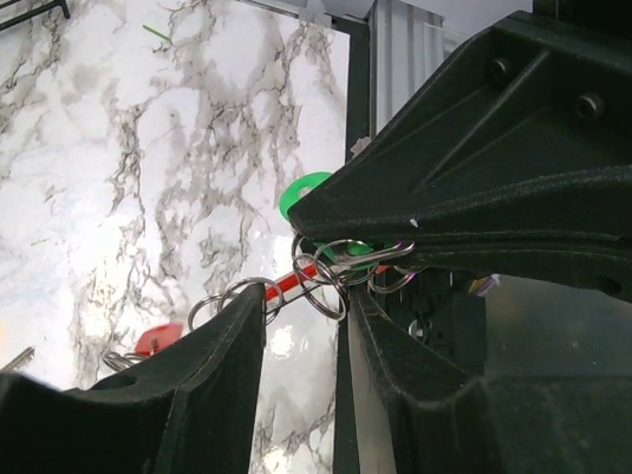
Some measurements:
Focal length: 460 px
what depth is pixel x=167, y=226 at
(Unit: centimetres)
40.2 centimetres
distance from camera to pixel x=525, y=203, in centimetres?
9.8 centimetres
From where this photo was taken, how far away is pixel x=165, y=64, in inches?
17.5 inches
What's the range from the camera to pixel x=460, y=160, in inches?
4.6 inches
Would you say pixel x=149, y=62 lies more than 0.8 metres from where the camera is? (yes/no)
no
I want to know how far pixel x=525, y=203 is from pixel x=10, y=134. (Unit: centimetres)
41.8 centimetres
